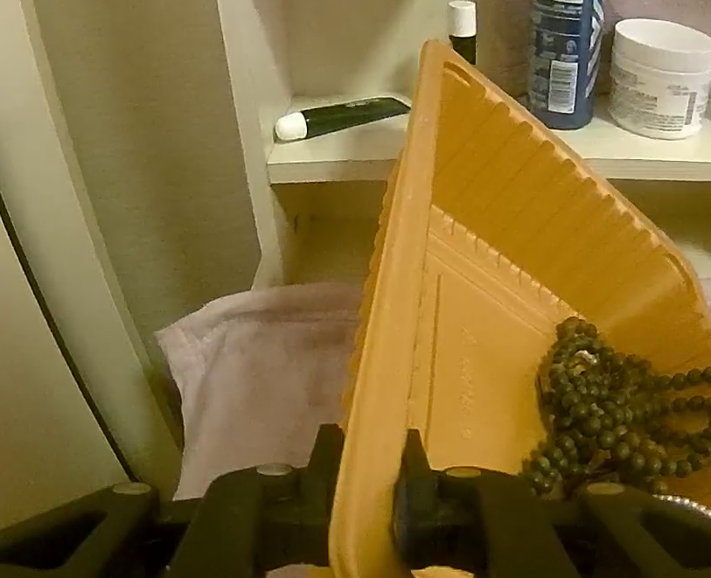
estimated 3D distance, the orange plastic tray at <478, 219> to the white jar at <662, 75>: 13.5cm
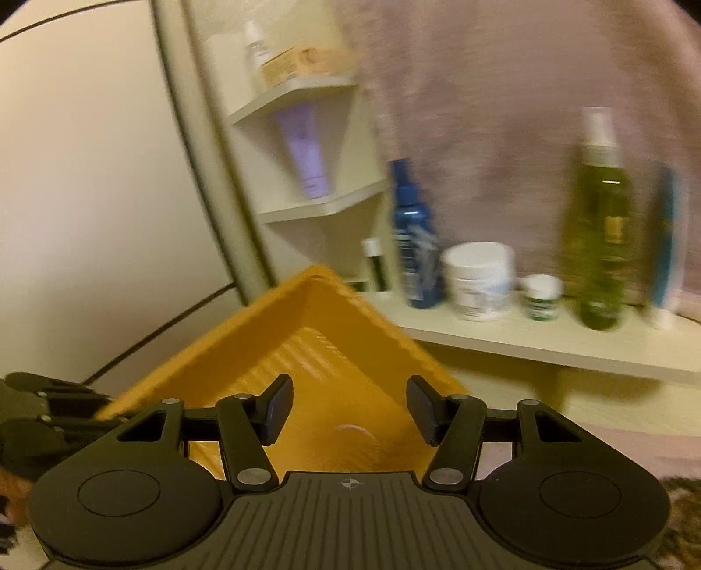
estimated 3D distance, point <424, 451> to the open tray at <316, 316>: 17.7cm
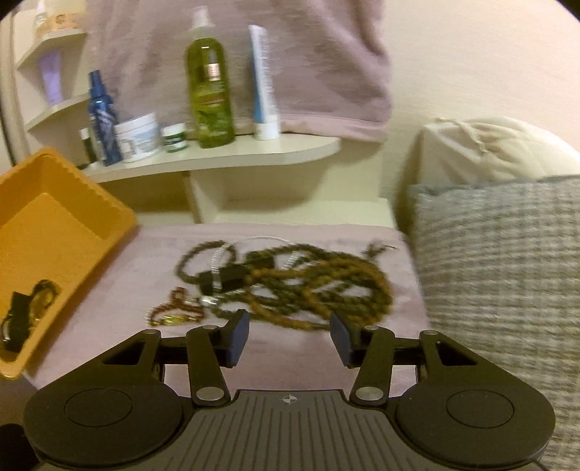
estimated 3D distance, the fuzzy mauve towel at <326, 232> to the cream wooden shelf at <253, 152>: 11.7cm
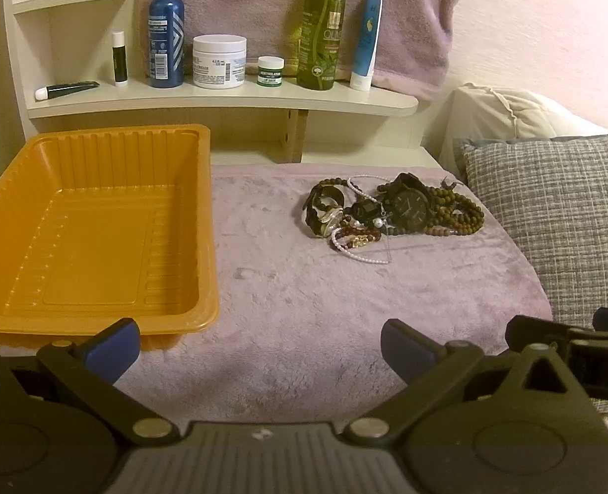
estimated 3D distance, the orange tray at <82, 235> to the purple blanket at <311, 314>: 22.9cm
